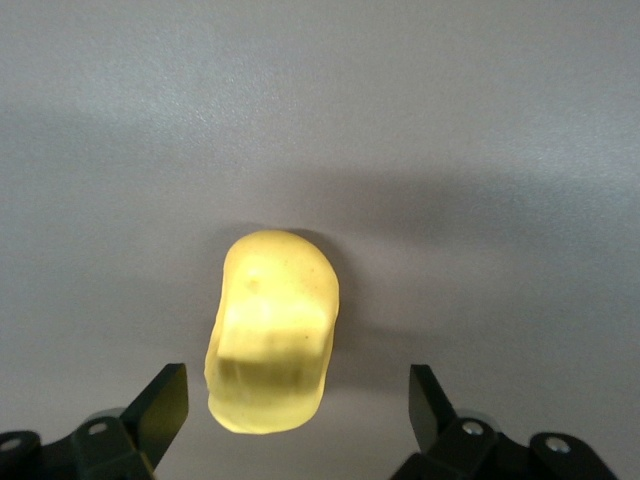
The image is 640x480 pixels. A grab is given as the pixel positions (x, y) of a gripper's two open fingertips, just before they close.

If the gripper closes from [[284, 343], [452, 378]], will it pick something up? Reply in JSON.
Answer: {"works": false, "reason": "finger_hits_object"}

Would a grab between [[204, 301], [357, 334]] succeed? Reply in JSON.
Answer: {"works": true}

